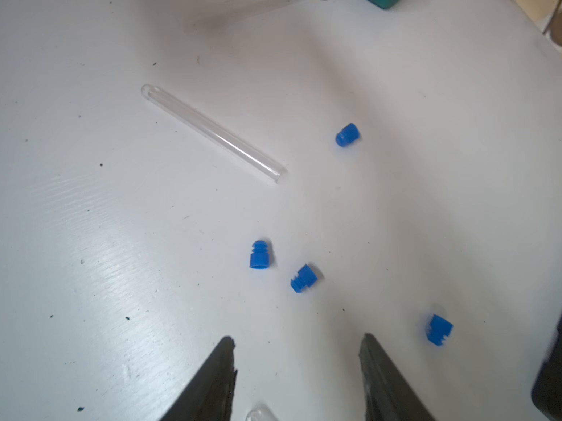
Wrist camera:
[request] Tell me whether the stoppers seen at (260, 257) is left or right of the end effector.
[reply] I'd say left.
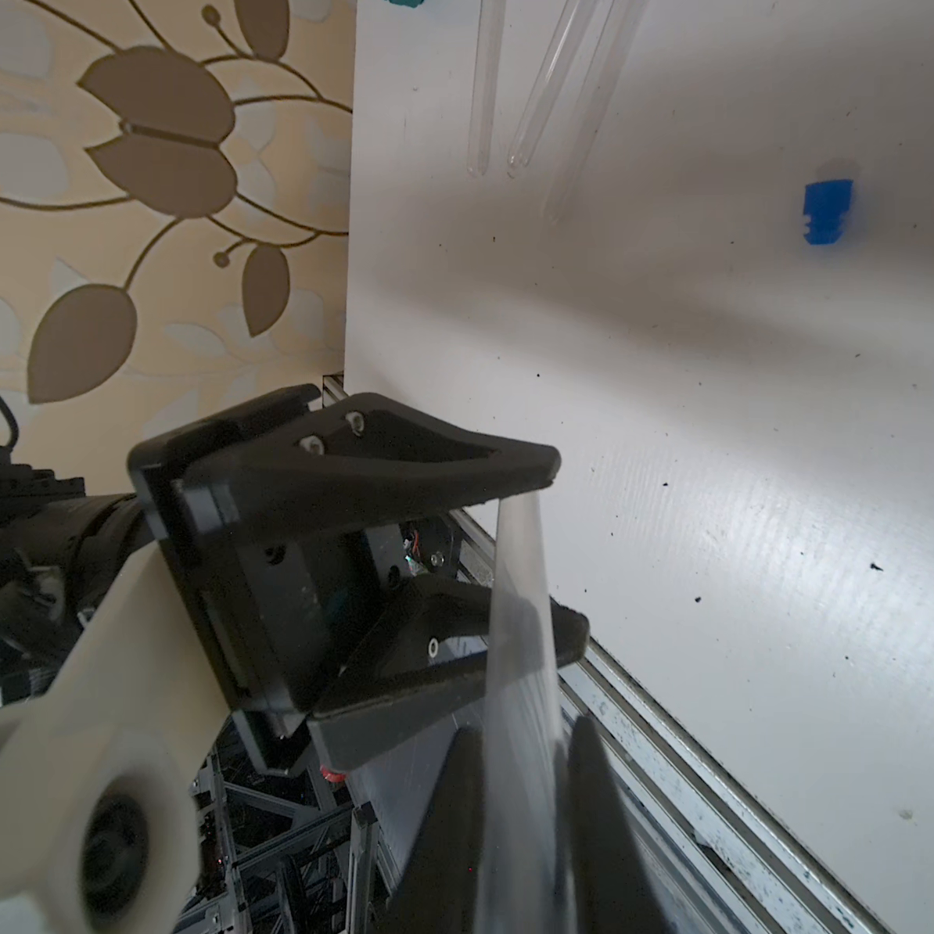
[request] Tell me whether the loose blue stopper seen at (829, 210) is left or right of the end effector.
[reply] I'd say right.
